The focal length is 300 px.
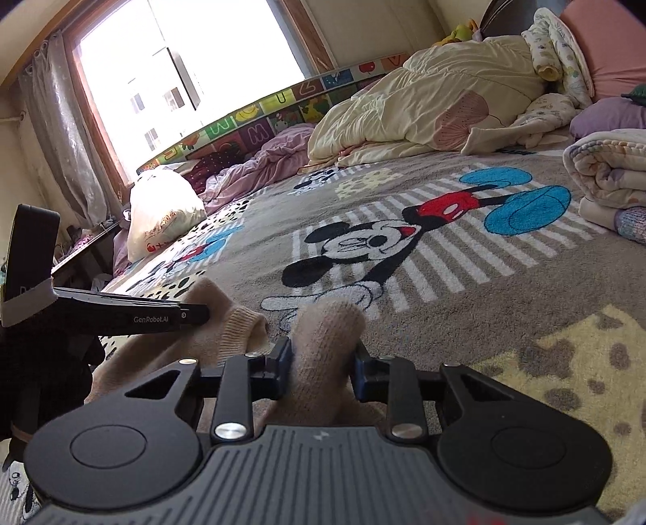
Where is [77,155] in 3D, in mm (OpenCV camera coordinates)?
(-1525, -739, 1331)

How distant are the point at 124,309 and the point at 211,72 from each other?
179.7 cm

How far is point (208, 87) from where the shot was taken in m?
1.438

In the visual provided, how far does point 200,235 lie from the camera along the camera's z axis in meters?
0.858

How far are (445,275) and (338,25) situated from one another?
5.459 ft

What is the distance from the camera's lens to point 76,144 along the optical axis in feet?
4.304

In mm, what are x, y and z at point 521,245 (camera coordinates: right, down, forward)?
(182, -24, 227)

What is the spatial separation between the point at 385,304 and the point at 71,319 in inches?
9.11

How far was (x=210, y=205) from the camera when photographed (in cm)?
115.6

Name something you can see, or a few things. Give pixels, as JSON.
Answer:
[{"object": "ribbed cuff", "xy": [242, 327]}, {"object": "window", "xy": [182, 69]}]

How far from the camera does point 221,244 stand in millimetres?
625

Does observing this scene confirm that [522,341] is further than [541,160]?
No

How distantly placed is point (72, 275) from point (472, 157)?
2.460 meters

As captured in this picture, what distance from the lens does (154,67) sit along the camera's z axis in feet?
4.364

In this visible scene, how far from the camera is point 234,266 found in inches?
18.59

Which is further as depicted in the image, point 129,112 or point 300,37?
point 129,112

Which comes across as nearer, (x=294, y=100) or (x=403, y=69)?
(x=403, y=69)

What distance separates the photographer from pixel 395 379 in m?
0.080
